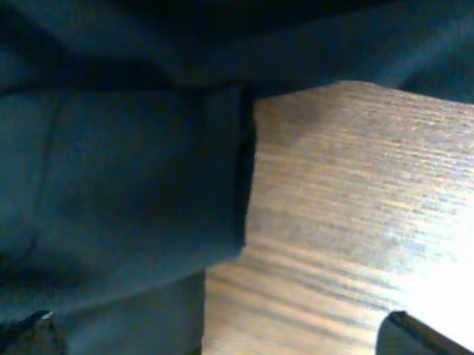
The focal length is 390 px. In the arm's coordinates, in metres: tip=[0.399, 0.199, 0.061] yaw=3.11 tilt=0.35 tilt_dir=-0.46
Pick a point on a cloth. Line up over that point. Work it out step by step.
Cloth: pixel (49, 93)
Going straight down, the gripper lands at: (274, 230)
Gap right in the picture ≈ -0.082 m
Gap up in the picture ≈ 0.054 m
Picture right, in the arm's axes = (cos(yaw), sin(yaw)) = (cos(3.11), sin(3.11)) = (-1.000, 0.032)
Picture up, in the arm's axes = (-sin(yaw), cos(yaw)) = (-0.032, -1.000)
Move = gap right × picture right + gap up × picture up = -0.082 × (-1.000, 0.032) + 0.054 × (-0.032, -1.000) = (0.080, -0.057) m
Goal = tip + move = (0.399, 0.199) + (0.080, -0.057) = (0.479, 0.142) m
Length of the move = √(0.080² + (-0.057)²) = 0.098 m
Already lined up (within 0.02 m)? 0.098 ≥ 0.02, so no
